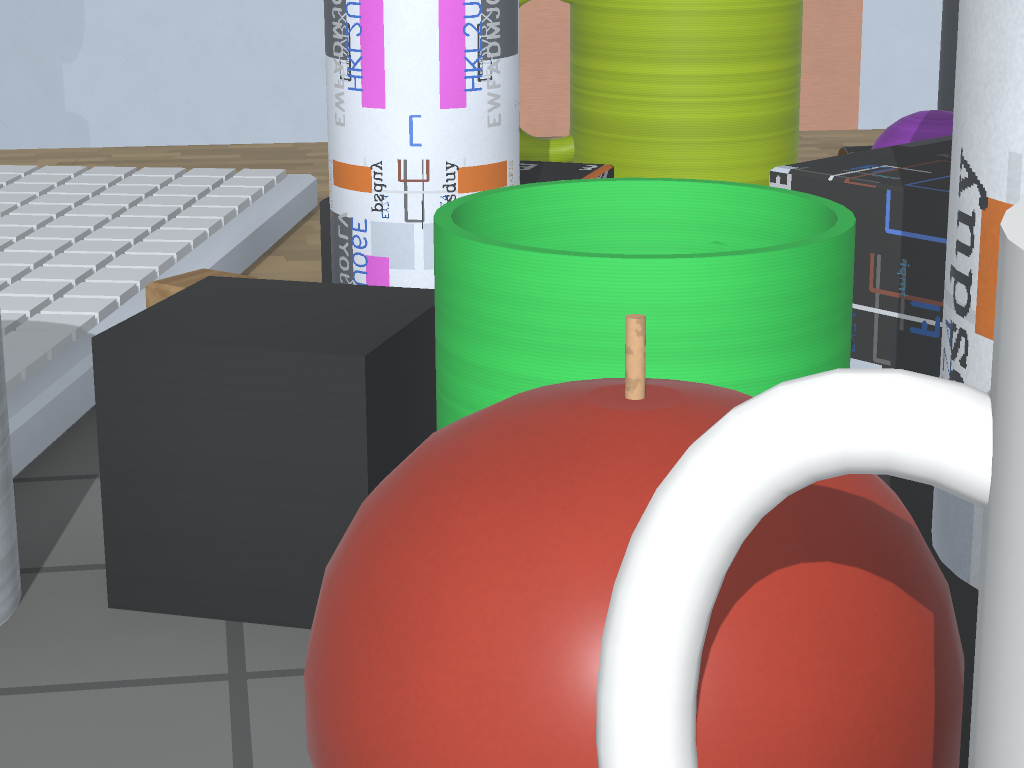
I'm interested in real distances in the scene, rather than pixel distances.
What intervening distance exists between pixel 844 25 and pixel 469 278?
7.627 ft

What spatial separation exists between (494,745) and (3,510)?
0.18 metres

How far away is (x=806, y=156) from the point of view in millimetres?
899

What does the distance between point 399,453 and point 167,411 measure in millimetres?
44

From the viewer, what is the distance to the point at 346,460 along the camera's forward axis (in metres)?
0.37

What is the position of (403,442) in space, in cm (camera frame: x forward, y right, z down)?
(39.0, -2.0, 1.1)

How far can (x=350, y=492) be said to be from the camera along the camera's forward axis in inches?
14.71

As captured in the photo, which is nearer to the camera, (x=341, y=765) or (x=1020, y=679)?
(x=1020, y=679)

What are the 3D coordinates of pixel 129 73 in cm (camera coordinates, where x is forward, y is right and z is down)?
(391.6, -72.4, -58.8)

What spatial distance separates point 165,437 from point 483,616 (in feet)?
0.54

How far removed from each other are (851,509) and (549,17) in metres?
2.34

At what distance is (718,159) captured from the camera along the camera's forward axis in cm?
73.0

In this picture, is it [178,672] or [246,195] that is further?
[246,195]

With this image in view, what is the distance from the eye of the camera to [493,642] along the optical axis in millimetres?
228

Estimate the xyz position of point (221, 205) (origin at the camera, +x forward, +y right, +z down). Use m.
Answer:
(0.699, -0.098, -0.060)

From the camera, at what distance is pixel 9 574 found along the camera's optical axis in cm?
38.9

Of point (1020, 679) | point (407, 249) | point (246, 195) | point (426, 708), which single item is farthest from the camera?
point (246, 195)

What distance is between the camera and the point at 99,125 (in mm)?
3952

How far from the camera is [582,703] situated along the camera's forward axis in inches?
8.81

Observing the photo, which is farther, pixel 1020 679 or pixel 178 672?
pixel 178 672

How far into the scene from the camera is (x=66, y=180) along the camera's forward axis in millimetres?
753

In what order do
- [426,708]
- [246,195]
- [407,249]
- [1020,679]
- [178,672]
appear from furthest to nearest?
[246,195], [407,249], [178,672], [426,708], [1020,679]
